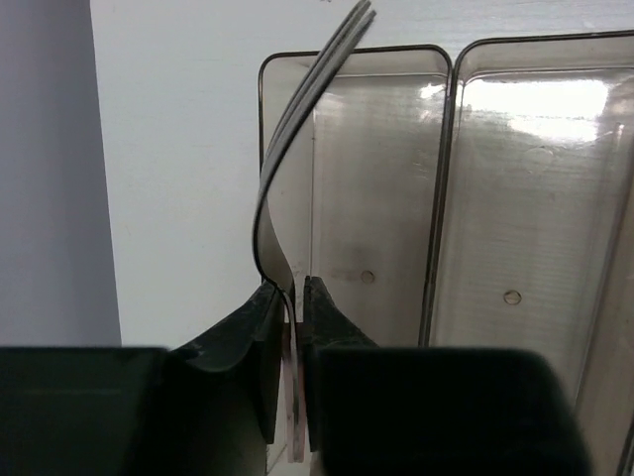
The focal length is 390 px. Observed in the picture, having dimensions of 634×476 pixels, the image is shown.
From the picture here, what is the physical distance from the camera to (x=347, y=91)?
209 millimetres

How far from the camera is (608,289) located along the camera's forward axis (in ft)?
0.612

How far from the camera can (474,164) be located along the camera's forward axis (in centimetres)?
19.5

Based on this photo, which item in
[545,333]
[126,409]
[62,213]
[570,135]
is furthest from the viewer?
[62,213]

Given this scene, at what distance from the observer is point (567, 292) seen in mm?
193

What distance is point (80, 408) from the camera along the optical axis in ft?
0.102

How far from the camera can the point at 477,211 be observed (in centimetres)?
19.9

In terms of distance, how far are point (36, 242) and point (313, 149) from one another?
226 mm

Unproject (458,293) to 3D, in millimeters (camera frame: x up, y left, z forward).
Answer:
(-28, -82, 213)

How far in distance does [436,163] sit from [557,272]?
81 millimetres

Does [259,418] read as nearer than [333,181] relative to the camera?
Yes

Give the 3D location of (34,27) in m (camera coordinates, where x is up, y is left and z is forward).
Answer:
(0.149, 0.191, 0.267)

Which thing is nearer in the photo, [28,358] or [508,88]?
[28,358]

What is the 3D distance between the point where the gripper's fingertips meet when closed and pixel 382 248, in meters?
0.088

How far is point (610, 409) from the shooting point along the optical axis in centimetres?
19.9

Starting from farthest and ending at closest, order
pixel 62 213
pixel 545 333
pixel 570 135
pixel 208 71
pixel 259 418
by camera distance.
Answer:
pixel 62 213 → pixel 208 71 → pixel 545 333 → pixel 570 135 → pixel 259 418

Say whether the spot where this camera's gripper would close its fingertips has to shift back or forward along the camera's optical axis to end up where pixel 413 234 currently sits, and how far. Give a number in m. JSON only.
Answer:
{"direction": "forward", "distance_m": 0.065}

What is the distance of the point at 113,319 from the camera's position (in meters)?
0.336

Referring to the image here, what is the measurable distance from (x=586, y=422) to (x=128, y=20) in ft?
1.192

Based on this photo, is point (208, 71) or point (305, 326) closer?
point (305, 326)

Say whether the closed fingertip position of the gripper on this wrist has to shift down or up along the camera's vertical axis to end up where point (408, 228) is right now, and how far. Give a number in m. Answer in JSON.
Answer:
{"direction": "up", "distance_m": 0.024}

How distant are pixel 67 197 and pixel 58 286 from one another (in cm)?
7.2

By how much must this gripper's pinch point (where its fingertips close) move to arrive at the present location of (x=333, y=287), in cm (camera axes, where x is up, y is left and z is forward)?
(-1.1, -2.0, 9.1)

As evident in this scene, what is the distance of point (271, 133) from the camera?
232 millimetres

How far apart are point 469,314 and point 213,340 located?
17.1cm

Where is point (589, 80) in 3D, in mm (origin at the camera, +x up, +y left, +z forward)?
(71, -123, 169)

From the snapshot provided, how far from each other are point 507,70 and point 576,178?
59 mm
